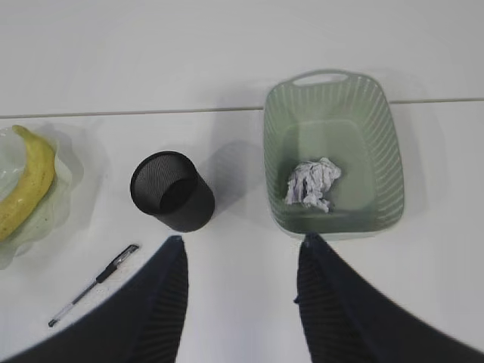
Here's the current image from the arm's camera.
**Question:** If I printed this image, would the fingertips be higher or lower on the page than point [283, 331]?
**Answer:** The fingertips are higher in the image.

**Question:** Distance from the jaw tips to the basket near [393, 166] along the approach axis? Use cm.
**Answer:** About 29.9 cm.

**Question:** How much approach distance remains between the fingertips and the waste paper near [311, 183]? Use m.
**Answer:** Around 0.324 m to go.

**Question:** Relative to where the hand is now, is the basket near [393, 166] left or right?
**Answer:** Looks like right.

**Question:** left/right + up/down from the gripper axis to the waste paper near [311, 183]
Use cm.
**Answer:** The gripper should go 9.9 cm to the right and 14.4 cm down.

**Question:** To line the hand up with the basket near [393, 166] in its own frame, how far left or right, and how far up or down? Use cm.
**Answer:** The sideways and vertical offset from the gripper's axis to the basket near [393, 166] is 18.8 cm to the right and 11.0 cm down.

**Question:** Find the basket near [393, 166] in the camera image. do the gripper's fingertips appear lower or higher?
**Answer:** In the camera image, the gripper's fingertips appear lower than the basket near [393, 166].

